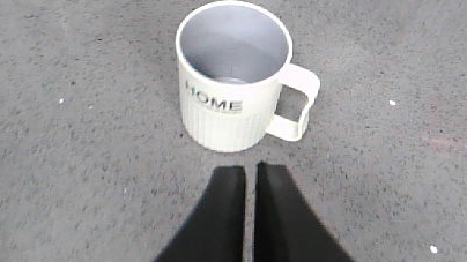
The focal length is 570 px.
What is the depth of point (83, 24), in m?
0.515
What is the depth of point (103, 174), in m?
0.431
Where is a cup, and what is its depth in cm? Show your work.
Pixel: (232, 47)
Edges: (241, 1), (254, 143)
Size in pixels = sqrt((254 - 241)**2 + (143 - 1)**2) = 143 px
True size ~ 11.4 cm
Depth = focal length * true size / size in pixels = 570 * 11.4 / 143 = 45.4 cm
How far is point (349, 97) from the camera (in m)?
0.500
